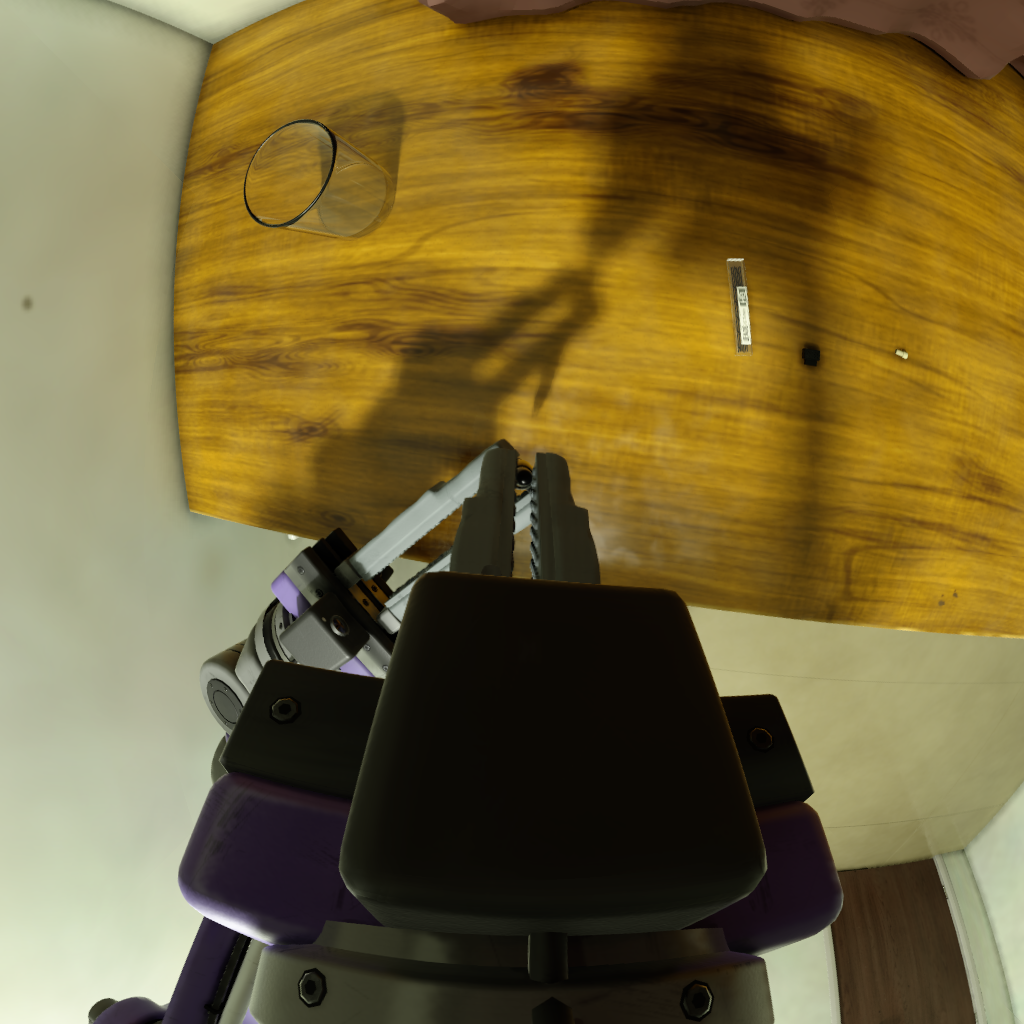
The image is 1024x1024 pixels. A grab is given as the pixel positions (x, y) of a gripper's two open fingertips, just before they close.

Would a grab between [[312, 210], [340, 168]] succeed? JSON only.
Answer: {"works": false, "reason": "too_narrow"}

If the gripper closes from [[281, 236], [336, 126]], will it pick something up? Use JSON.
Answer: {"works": true}

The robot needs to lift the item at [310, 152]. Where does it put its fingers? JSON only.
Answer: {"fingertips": [[285, 238], [343, 128]]}

